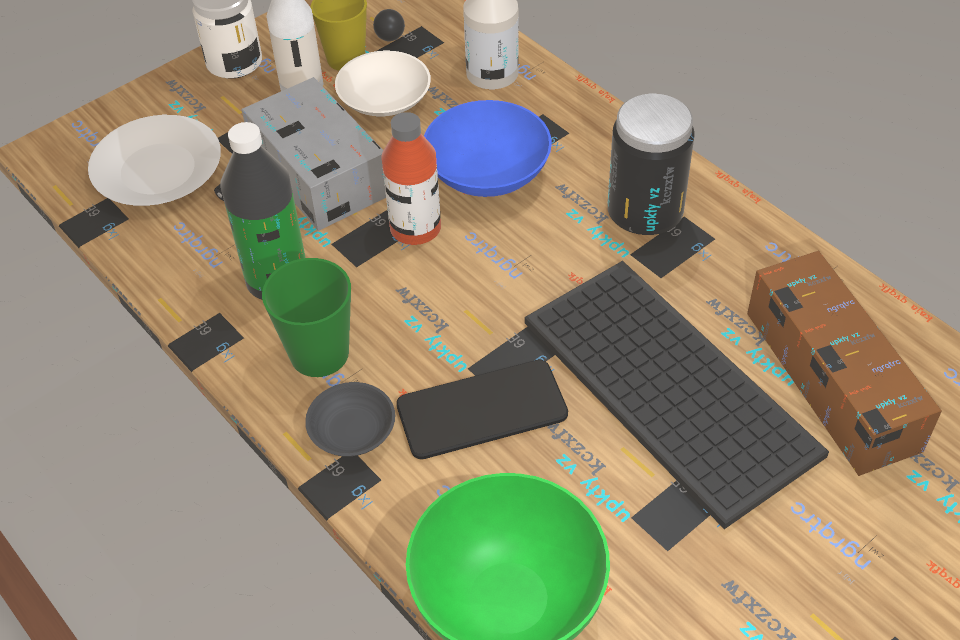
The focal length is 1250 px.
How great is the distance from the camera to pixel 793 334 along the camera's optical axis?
120.6cm

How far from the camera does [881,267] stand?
217.7 centimetres

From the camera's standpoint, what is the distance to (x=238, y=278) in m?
1.35

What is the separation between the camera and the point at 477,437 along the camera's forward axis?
1.20 metres

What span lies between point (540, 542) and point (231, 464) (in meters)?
0.95

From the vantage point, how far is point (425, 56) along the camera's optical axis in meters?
1.57

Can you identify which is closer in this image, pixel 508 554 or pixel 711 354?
pixel 508 554

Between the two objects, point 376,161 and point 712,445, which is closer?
point 712,445

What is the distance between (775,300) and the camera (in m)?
1.22

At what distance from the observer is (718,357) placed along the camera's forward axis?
1242 millimetres

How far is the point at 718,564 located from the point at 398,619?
77.2 centimetres

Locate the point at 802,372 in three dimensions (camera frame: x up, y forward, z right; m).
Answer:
(-0.051, 1.213, 0.312)

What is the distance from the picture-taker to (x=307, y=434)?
1214mm

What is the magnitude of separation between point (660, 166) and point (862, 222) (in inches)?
42.74

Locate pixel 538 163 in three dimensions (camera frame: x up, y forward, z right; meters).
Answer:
(0.176, 1.413, 0.066)

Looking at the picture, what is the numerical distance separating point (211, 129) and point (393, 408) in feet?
1.61

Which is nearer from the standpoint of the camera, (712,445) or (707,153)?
(712,445)

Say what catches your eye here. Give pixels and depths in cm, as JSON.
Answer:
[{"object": "box", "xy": [842, 363], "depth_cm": 116.5}, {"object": "bowl", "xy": [507, 561], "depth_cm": 111.6}]
